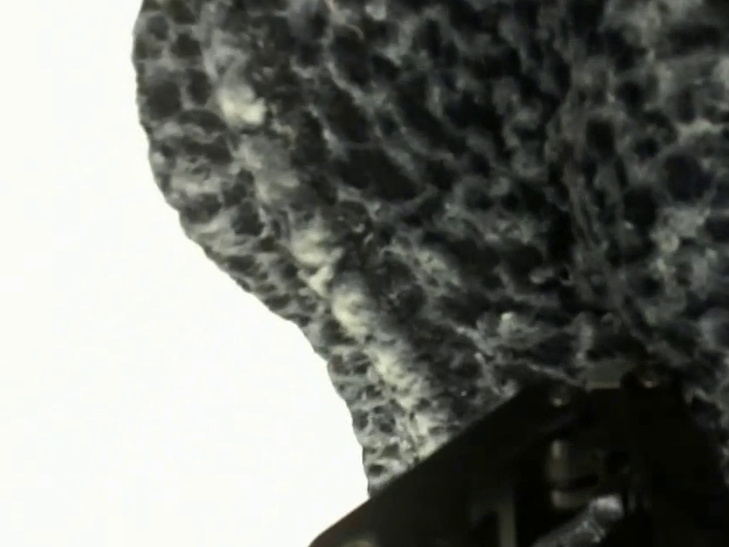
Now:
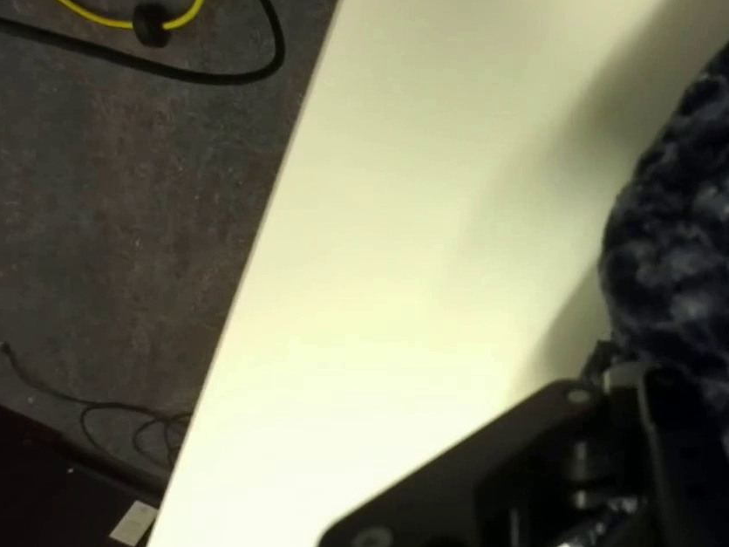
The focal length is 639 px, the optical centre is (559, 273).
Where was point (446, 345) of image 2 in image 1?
out of view
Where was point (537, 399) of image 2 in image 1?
on the gripper
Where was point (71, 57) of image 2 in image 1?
out of view
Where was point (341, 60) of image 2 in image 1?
out of view
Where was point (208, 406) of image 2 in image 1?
out of view
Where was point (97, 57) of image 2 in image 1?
out of view
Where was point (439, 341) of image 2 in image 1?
out of view
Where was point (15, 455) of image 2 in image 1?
out of view
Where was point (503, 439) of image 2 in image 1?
on the gripper
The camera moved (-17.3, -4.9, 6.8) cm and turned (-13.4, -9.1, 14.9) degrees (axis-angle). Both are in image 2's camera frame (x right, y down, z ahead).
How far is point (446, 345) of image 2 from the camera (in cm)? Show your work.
Same point in image 1: out of view, so can't triangulate
Estimated depth ≈ 23.7 cm
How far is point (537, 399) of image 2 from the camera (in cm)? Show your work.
Same point in image 1: it moves with the camera, so can't triangulate
Estimated depth ≈ 11.8 cm
